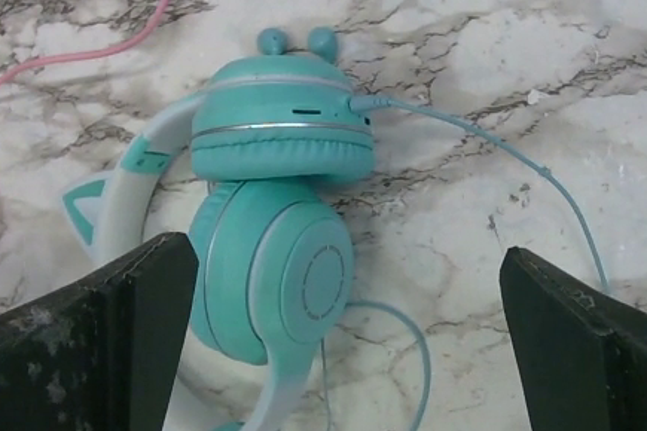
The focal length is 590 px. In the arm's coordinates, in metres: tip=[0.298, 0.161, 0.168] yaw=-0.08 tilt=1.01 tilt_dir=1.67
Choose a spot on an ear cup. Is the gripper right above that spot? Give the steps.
Ear cup: at (274, 118)
Spot straight below the gripper: (436, 259)
Offset right in the picture ≈ -0.053 m
Offset up in the picture ≈ 0.060 m
Picture right, in the arm's axes = (cos(yaw), sin(yaw)) = (cos(-0.08), sin(-0.08)) = (0.997, -0.080)
Picture up, in the arm's axes = (-sin(yaw), cos(yaw)) = (0.080, 0.997)
Move = offset right × picture right + offset up × picture up = -0.053 × (0.997, -0.080) + 0.060 × (0.080, 0.997) = (-0.048, 0.064) m
Target = tip + move = (0.298, 0.161) + (-0.048, 0.064) = (0.250, 0.225) m
Distance to move = √((-0.048)² + 0.064²) = 0.080 m
Lined up (within 0.02 m)? 0.080 ≥ 0.02, so no
